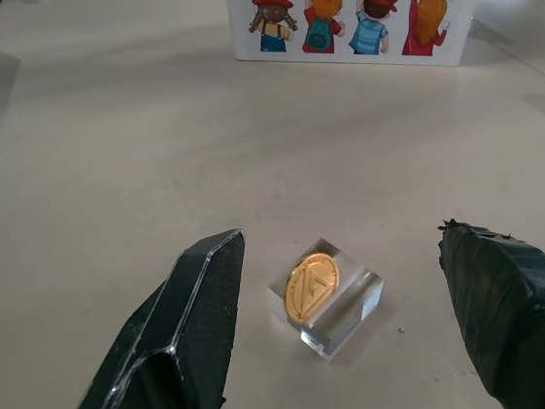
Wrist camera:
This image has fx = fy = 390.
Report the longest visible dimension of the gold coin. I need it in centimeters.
Around 2cm
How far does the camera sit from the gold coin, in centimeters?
Around 12cm
